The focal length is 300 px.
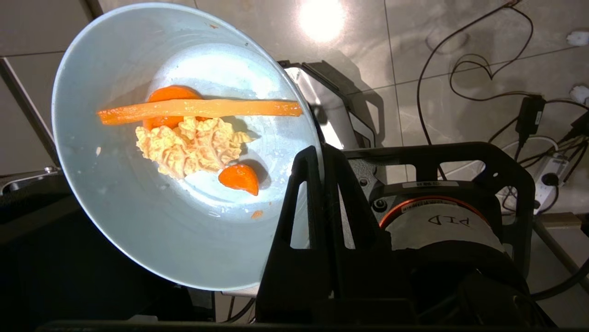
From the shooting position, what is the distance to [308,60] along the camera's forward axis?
1.036 metres

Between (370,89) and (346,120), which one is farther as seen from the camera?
(370,89)

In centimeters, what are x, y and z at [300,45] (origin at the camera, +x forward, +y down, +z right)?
(102.6, -42.4, 2.5)

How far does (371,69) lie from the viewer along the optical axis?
1.010 m

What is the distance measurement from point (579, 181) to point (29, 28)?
5.971ft

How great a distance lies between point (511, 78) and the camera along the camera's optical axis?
3.046 feet

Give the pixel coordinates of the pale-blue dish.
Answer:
(138, 221)

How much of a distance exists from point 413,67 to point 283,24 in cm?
46.2

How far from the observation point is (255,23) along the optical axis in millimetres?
1028

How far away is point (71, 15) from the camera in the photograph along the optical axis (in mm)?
979

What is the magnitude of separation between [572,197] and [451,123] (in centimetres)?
52.0

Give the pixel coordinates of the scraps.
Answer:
(193, 142)

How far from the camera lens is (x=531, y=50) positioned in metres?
0.885

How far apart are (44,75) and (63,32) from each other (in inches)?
6.87

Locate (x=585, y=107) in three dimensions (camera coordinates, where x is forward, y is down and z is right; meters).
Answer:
(0.916, -0.190, 0.918)

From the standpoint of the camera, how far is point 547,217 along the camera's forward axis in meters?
1.079

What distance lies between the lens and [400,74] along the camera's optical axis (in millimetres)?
996
